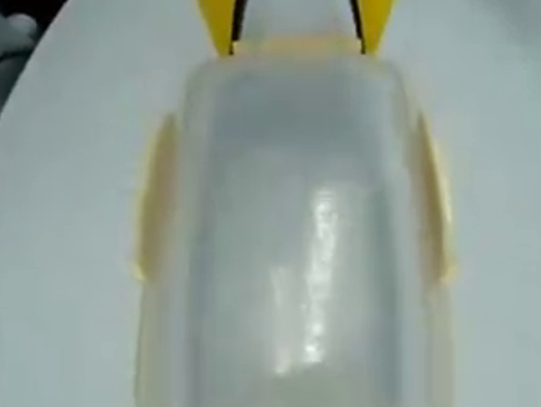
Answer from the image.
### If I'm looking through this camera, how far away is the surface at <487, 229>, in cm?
approximately 21.5 centimetres

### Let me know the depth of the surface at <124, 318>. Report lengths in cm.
approximately 19.4 centimetres

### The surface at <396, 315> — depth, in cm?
approximately 16.3 centimetres

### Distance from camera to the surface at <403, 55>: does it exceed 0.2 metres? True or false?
true

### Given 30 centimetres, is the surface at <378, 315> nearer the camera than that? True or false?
true

